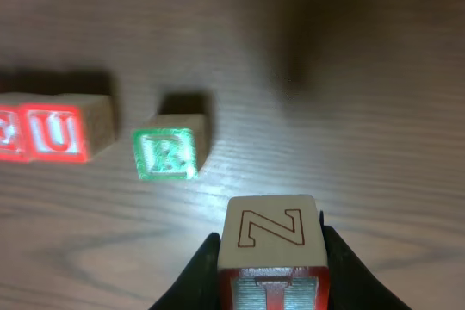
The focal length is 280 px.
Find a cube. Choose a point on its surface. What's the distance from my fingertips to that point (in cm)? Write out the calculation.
Where the fingertips would meet: at (263, 256), depth ≈ 9.5 cm
Cube: at (170, 147), depth ≈ 14.1 cm
Ahead = object depth - fingertip depth = 14.1 - 9.5 = 4.6 cm
Right of the fingertips ≈ -4.7 cm
Down from the fingertips ≈ -3.8 cm
Distance = sqrt(ahead^2 + right^2 + down^2) = sqrt(4.6^2 + (-4.7)^2 + (-3.8)^2) = 7.6 cm
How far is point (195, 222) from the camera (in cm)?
19.1
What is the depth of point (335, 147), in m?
0.169
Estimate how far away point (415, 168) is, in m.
0.172
